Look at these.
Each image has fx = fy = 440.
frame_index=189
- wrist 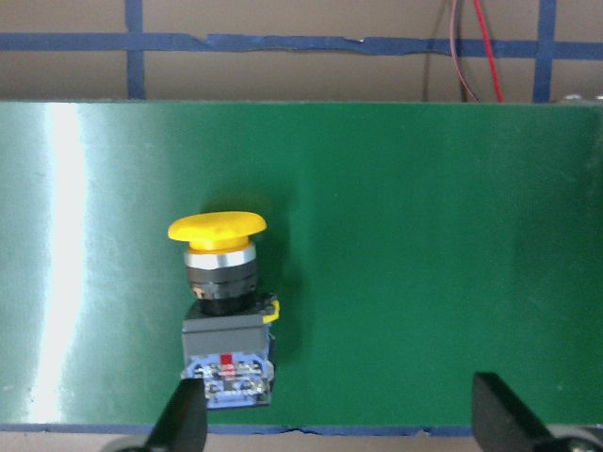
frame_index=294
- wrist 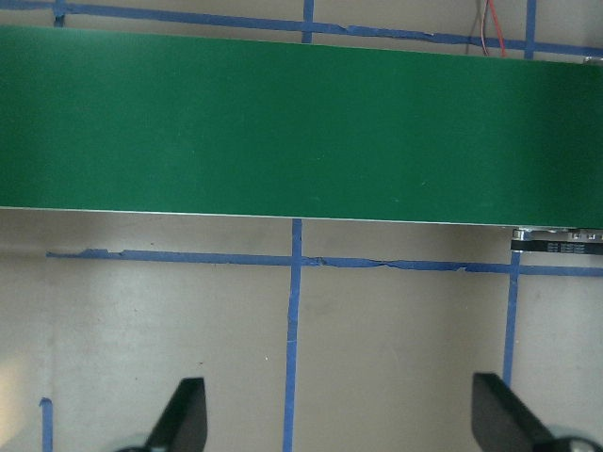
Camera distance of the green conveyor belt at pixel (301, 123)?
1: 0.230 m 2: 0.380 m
2

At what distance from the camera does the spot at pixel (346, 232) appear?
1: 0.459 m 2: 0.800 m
1

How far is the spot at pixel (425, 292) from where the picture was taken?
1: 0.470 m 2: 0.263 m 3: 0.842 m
1

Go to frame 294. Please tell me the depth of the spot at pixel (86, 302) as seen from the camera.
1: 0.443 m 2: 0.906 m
1

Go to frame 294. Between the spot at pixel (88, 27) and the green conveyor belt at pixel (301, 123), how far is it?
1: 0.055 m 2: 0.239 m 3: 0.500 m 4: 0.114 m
2

